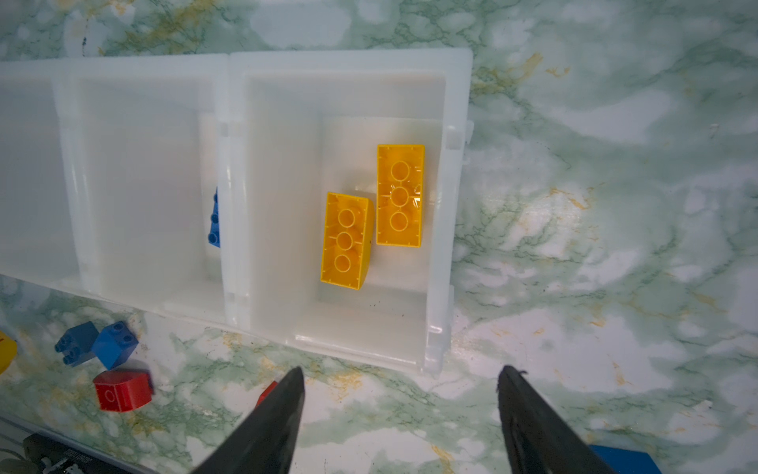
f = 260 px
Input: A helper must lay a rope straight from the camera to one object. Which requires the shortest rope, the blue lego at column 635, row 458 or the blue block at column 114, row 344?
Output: the blue lego
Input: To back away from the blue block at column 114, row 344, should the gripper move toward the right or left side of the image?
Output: right
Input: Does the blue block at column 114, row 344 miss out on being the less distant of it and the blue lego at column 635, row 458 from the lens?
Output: yes
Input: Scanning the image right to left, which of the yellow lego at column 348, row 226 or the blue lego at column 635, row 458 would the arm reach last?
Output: the yellow lego
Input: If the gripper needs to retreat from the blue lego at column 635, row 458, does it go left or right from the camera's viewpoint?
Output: left
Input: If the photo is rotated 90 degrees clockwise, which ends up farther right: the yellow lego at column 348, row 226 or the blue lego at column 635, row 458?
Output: the yellow lego
